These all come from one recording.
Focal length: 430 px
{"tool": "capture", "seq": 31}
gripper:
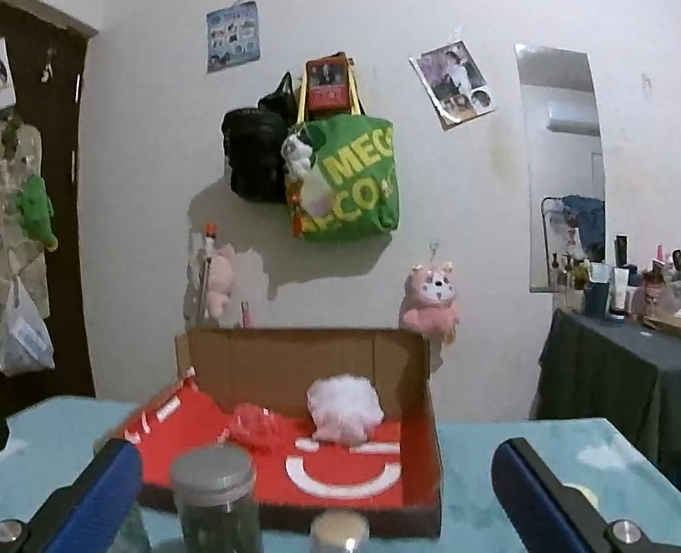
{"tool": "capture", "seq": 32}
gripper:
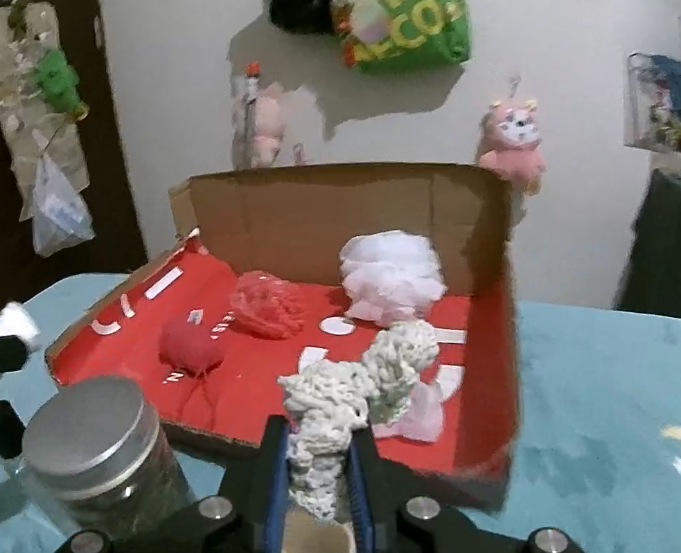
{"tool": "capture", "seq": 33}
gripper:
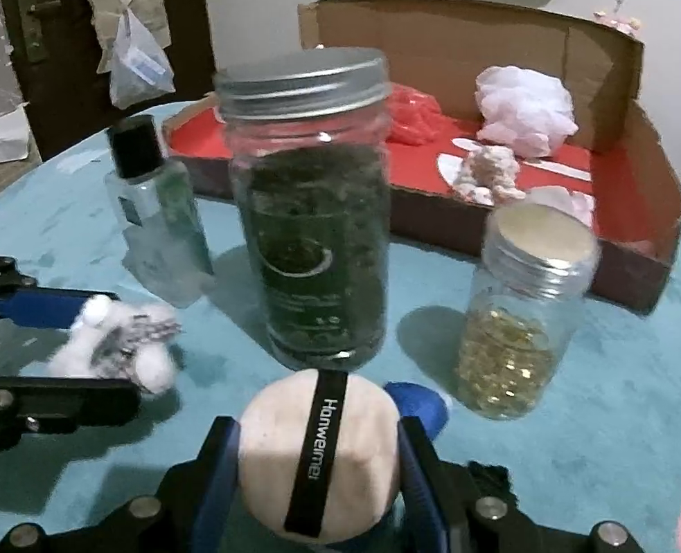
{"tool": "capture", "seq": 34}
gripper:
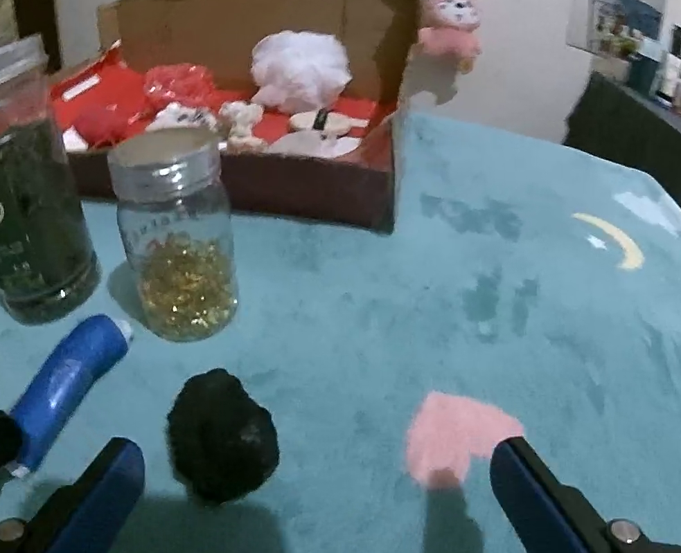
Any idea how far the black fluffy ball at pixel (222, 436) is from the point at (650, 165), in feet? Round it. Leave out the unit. 3
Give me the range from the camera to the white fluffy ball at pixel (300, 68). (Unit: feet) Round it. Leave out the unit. 1
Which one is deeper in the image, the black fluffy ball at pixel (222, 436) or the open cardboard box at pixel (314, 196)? open cardboard box
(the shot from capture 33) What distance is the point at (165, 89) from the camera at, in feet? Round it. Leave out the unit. 4
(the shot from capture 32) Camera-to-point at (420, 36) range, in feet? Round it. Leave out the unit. 3
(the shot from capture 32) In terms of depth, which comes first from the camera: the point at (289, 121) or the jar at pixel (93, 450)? jar at pixel (93, 450)
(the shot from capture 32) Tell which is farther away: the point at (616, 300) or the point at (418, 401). point at (616, 300)
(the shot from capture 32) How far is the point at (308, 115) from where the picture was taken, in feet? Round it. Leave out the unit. 4
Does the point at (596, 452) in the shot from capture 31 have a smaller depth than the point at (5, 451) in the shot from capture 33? No
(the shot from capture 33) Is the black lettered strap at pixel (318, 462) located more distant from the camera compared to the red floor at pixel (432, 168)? No
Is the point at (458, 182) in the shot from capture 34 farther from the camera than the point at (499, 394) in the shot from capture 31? No
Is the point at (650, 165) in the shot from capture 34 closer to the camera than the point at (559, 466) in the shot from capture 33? No
